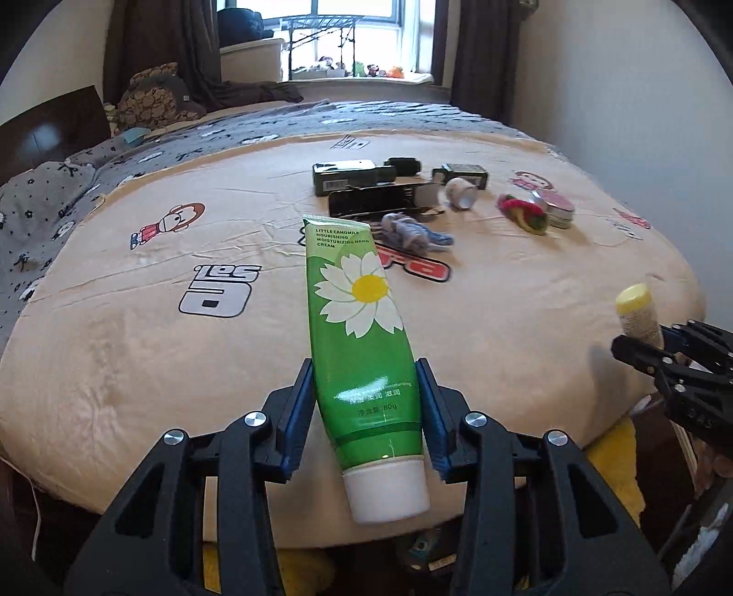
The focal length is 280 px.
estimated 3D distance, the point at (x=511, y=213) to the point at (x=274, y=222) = 282 millimetres
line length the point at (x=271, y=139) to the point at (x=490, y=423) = 677 millimetres
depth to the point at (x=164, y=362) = 158 millimetres
